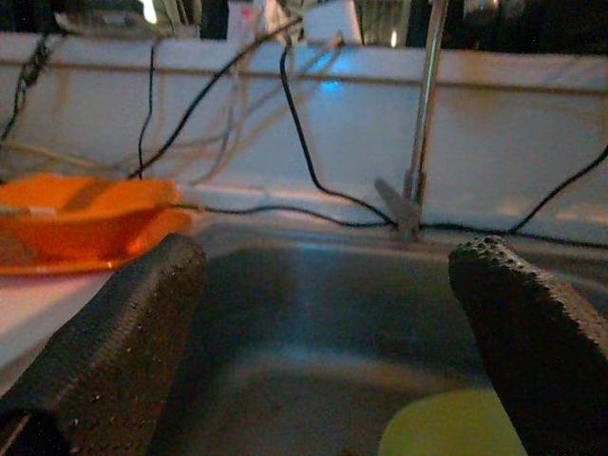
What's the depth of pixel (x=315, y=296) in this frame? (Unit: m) 0.488
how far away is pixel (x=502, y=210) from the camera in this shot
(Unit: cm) 52.4
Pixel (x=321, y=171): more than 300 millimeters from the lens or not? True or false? True
